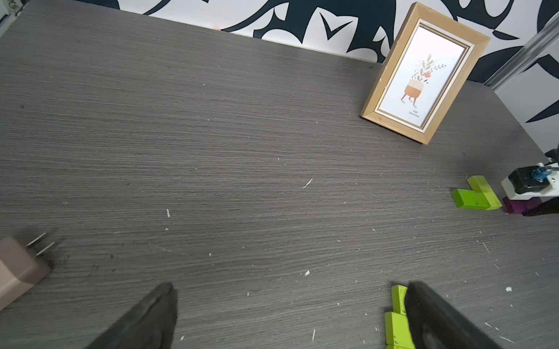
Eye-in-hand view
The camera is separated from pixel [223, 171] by 326 mm.
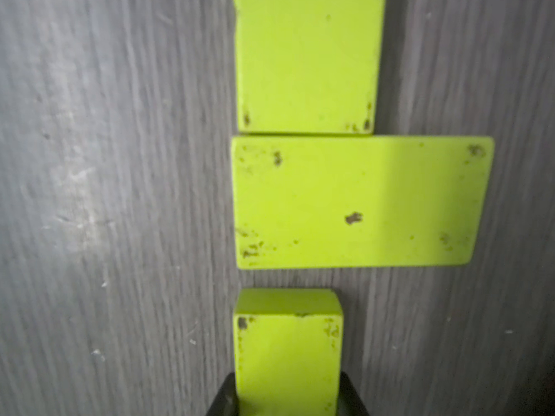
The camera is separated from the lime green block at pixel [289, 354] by 72 mm.
